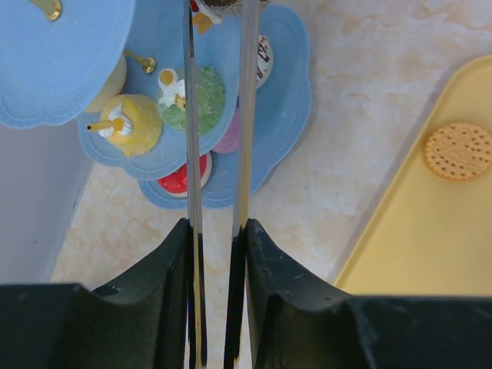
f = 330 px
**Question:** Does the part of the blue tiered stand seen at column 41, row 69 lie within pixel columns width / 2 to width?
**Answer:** No

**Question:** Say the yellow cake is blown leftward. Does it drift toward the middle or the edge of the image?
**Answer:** The edge

